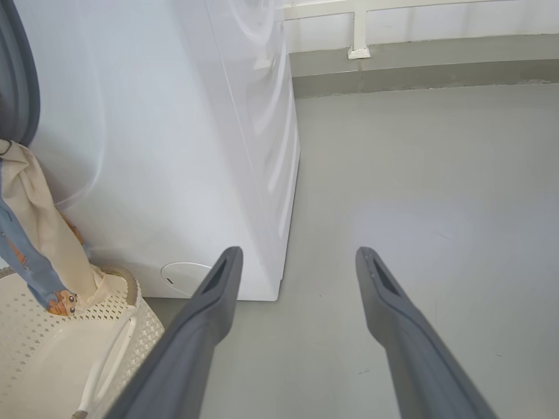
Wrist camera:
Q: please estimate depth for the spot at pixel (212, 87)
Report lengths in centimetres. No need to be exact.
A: 21 cm.
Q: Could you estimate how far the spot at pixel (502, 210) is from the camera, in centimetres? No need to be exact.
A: 49 cm.
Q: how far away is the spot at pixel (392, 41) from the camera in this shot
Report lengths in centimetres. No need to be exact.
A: 95 cm.
